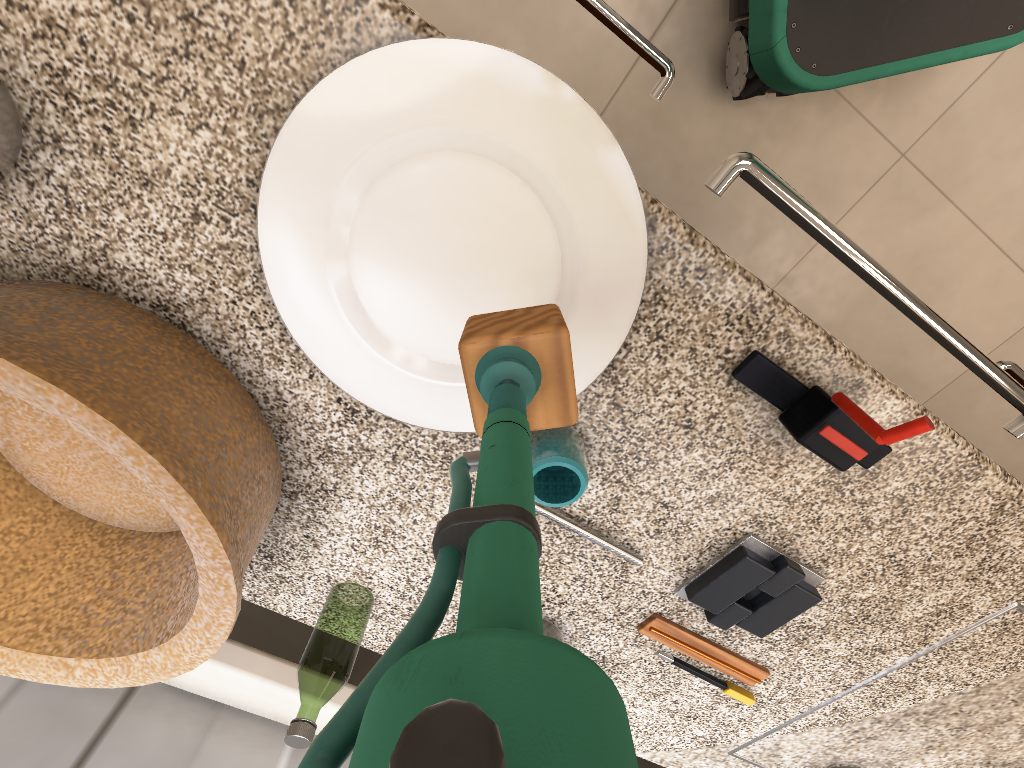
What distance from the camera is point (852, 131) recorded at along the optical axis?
1.101m

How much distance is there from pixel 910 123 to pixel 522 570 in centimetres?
149.4

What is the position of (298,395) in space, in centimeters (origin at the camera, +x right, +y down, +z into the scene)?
(-20.3, 1.1, 44.8)

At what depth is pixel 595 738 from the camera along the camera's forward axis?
6.2 centimetres

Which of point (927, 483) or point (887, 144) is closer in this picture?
point (927, 483)

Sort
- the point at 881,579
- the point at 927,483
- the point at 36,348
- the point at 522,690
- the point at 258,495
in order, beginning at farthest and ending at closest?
the point at 881,579 > the point at 927,483 > the point at 258,495 > the point at 36,348 > the point at 522,690

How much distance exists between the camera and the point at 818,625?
0.583m

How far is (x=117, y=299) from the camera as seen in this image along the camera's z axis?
1.309 ft

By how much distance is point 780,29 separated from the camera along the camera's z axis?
31.80 inches

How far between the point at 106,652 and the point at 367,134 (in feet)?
1.739

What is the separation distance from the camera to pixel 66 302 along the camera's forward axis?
1.205 feet

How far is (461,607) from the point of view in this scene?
9.7cm

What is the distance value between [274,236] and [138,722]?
58.3 centimetres

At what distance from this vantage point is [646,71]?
3.478ft

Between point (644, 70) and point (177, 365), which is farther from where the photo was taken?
point (644, 70)

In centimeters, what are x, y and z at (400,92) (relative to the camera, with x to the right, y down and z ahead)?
(-7.4, -19.2, 31.1)

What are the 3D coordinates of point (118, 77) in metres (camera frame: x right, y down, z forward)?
(-0.273, -0.213, 0.327)

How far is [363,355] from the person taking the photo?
40.8 centimetres

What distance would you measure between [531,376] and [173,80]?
0.338 m

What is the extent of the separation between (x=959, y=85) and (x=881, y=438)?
126.2cm

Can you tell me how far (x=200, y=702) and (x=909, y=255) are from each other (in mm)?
1727

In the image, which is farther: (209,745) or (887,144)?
(887,144)

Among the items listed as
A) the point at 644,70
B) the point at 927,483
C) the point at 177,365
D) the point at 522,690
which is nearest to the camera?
the point at 522,690
